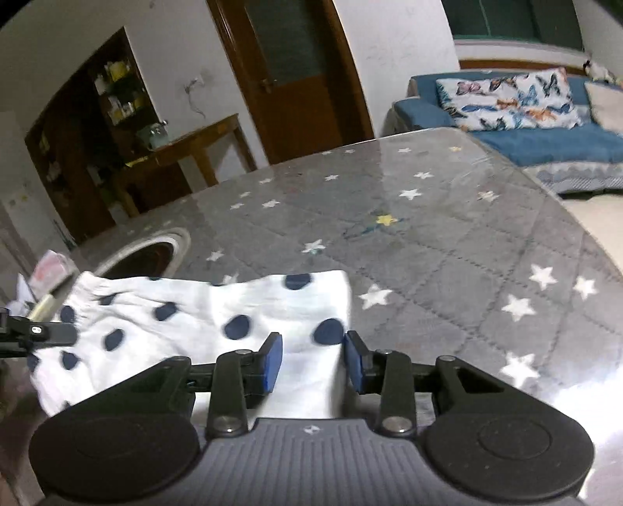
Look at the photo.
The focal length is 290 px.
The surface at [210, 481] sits 4 centimeters from the camera.
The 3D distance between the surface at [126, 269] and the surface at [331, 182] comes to 37 centimeters.
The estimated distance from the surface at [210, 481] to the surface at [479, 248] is 23 centimeters.
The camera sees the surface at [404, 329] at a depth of 17 centimeters.
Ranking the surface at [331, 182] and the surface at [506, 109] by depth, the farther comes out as the surface at [506, 109].
